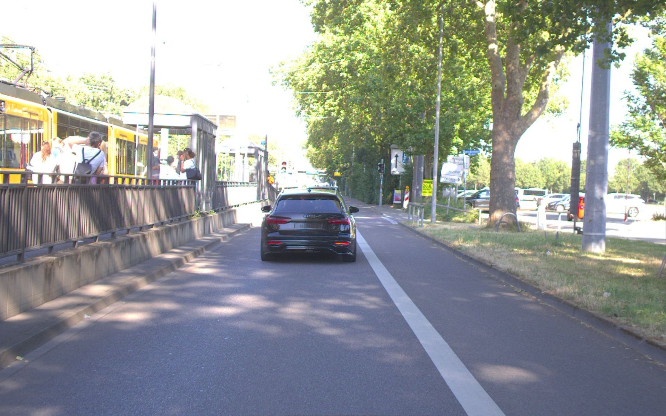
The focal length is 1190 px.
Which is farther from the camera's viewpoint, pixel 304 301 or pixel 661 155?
pixel 661 155

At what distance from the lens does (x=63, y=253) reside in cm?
1400

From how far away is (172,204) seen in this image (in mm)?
23782

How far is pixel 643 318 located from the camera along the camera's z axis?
492 inches

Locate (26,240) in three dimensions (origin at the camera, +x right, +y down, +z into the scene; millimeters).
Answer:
(-3197, 386, 12495)

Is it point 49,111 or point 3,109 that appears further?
point 49,111

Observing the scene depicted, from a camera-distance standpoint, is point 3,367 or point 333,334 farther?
point 333,334

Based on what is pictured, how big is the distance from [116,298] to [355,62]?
60472mm

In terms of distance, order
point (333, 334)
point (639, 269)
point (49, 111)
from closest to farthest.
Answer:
1. point (333, 334)
2. point (639, 269)
3. point (49, 111)

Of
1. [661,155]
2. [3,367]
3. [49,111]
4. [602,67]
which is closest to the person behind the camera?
[3,367]

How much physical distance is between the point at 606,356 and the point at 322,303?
491 cm

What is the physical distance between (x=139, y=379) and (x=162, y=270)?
9536mm

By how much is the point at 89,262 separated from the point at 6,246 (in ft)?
11.0

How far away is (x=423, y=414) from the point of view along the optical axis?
26.1ft

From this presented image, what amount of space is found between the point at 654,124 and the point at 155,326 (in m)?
51.0

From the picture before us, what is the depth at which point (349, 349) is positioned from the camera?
10958mm

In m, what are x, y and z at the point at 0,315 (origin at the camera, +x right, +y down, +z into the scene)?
(-3.07, 1.03, 11.07)

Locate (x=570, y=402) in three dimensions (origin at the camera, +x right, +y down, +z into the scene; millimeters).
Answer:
(1705, 1410, 8472)

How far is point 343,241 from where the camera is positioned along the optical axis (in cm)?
2184

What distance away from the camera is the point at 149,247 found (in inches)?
795

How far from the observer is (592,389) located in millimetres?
9070

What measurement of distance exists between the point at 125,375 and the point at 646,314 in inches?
248

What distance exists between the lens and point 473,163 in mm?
58429
